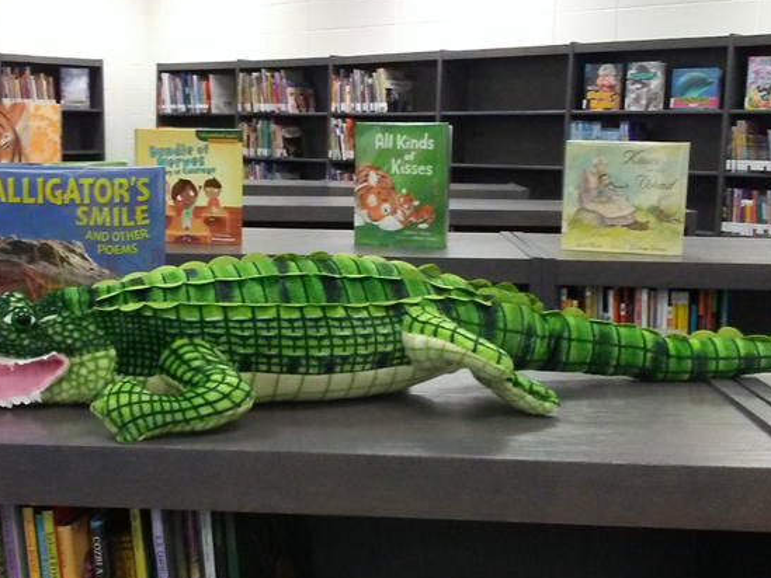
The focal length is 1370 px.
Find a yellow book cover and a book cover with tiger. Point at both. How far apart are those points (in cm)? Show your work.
Yellow book cover: at (625, 197), depth ~ 249.4 cm
Book cover with tiger: at (402, 184), depth ~ 254.8 cm
Offset across the image ~ 40.3 cm
Depth offset = 254.8 - 249.4 = 5.4 cm
Total distance = sqrt(offset across the image**2 + depth offset**2) = sqrt(40.3**2 + 5.4**2) = 40.7 cm
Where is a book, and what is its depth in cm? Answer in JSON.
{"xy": [41, 226], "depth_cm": 161.6}
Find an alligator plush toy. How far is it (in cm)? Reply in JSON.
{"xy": [294, 345], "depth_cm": 142.0}
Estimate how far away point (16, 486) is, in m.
1.353
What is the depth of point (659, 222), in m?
2.480
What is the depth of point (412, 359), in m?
1.444
